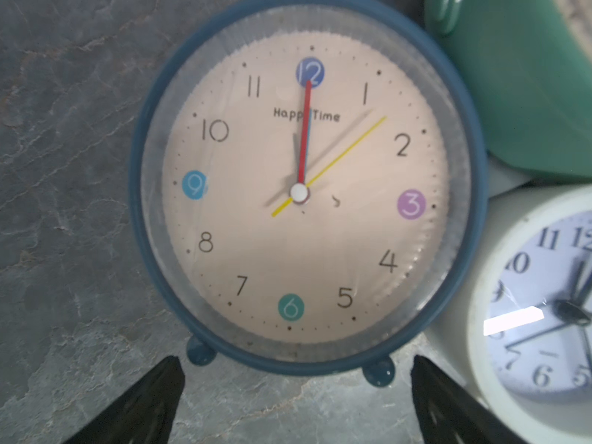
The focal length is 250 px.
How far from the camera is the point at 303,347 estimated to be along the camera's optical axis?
0.10m

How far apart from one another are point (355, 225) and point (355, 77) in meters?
0.05

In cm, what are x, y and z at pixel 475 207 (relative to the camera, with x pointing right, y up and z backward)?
(5.9, 0.5, -8.1)

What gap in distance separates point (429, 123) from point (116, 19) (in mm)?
154

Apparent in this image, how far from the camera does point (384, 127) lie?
9.0 cm

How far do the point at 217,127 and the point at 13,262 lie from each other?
0.14m

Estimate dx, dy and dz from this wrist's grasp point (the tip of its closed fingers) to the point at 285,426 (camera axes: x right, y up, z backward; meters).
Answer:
(-0.006, -0.051, -0.036)

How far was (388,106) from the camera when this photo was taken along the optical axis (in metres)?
0.09

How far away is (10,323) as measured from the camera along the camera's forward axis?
13.9 centimetres

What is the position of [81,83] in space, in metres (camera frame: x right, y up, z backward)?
(-0.110, 0.067, -0.128)

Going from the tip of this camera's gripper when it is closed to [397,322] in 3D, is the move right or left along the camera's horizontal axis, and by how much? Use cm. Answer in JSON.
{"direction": "right", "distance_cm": 3.6}

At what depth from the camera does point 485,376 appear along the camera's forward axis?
0.08 m

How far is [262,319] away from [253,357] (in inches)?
0.51

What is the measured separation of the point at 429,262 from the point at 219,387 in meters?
0.12

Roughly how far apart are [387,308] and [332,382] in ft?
0.20

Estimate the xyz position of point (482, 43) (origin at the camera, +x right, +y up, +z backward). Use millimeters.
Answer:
(51, 45, -68)

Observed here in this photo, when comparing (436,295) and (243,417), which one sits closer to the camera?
(436,295)

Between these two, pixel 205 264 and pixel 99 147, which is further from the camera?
pixel 99 147

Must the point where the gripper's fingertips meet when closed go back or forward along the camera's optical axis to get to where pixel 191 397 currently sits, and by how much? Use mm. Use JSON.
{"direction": "forward", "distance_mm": 39}

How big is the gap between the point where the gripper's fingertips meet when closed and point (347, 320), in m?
0.03

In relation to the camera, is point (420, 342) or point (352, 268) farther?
point (420, 342)

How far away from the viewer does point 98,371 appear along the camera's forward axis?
0.14 meters

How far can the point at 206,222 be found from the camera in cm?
9.8

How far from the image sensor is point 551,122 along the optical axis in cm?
6.6

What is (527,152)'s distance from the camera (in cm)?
7.8
